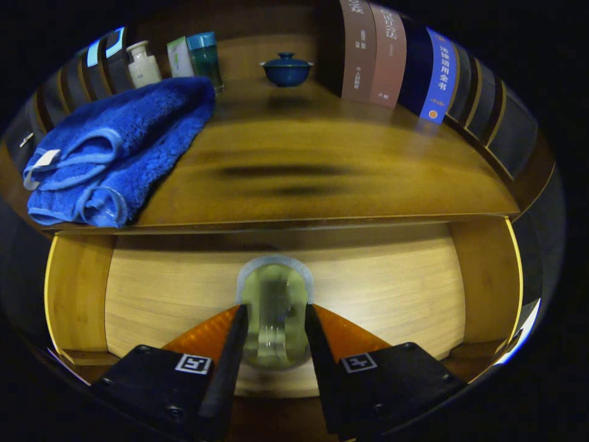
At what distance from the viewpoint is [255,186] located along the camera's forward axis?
10.9cm

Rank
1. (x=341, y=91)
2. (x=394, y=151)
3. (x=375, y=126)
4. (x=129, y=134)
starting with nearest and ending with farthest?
(x=129, y=134) < (x=394, y=151) < (x=375, y=126) < (x=341, y=91)

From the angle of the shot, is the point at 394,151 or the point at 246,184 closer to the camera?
the point at 246,184

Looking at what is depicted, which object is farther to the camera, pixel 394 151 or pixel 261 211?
pixel 394 151

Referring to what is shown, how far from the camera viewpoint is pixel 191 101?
125 millimetres

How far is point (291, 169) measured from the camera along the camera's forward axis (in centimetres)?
11.8

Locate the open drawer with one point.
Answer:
(155, 295)

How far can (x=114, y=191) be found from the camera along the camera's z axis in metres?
0.07

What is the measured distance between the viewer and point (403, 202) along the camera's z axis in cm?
10.6

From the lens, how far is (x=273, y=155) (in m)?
0.12

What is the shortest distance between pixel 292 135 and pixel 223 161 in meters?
0.06

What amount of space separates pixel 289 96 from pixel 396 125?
0.403 feet

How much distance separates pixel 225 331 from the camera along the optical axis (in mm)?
90

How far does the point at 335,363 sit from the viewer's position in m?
0.06

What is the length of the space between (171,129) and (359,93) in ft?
0.69

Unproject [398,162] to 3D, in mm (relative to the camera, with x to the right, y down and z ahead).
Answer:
(77, -49, 127)

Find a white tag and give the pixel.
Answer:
[46, 158]

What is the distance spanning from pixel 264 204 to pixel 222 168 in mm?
44

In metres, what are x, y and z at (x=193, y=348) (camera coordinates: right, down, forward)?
(-0.046, 0.069, 0.067)
